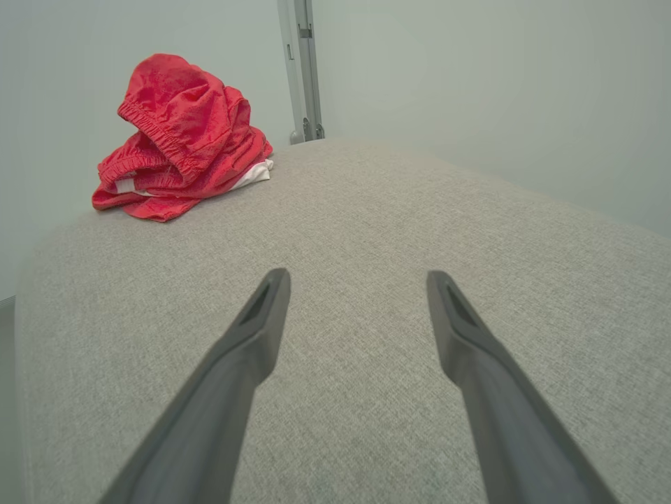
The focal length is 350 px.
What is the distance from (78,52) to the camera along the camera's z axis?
647 millimetres

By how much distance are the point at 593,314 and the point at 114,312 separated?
336mm

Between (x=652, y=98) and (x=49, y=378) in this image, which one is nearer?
(x=49, y=378)

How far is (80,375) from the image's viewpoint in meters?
0.23

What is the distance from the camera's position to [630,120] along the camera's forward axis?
0.48m

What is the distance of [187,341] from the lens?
23.1cm

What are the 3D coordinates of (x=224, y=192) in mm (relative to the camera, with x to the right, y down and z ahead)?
(-128, -68, 403)

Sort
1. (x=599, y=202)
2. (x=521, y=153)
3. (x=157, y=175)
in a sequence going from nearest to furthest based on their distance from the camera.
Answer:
(x=157, y=175), (x=599, y=202), (x=521, y=153)

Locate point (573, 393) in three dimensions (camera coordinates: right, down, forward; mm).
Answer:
(119, 71, 167)

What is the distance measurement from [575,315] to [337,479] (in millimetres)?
169

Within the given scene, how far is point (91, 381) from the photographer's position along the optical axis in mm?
224

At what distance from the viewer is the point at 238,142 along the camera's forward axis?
397mm

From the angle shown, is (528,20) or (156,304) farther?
(528,20)

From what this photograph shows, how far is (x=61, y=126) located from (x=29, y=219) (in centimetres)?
20.4

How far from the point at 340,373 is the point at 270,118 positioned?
0.88m

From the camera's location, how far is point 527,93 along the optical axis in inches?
22.94

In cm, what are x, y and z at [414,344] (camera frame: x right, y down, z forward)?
(4.7, 5.5, 20.2)

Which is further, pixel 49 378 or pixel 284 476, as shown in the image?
pixel 49 378

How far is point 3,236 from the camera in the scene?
0.69 meters

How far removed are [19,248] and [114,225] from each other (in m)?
0.54

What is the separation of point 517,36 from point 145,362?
69.1 centimetres

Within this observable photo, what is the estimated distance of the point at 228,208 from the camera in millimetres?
371

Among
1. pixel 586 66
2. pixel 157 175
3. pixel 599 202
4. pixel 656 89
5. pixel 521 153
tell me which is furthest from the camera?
pixel 521 153
